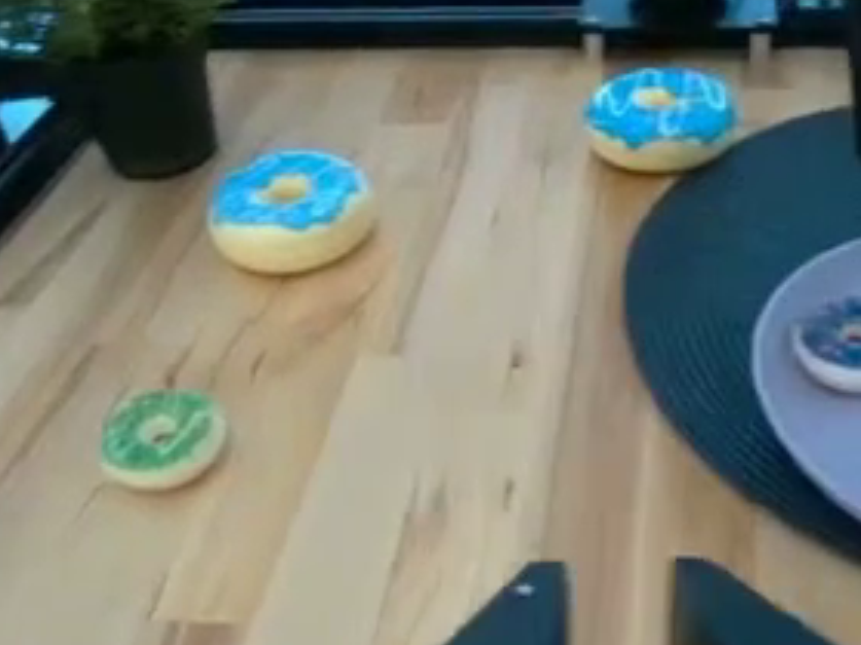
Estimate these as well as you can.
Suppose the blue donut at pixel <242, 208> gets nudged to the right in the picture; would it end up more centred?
yes

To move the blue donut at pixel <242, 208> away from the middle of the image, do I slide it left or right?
left

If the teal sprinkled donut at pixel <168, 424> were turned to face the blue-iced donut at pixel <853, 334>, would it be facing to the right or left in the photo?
right

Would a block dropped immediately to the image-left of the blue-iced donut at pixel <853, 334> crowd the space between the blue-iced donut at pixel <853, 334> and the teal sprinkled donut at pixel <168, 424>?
yes

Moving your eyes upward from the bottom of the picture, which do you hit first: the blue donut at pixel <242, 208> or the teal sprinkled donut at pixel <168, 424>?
the teal sprinkled donut

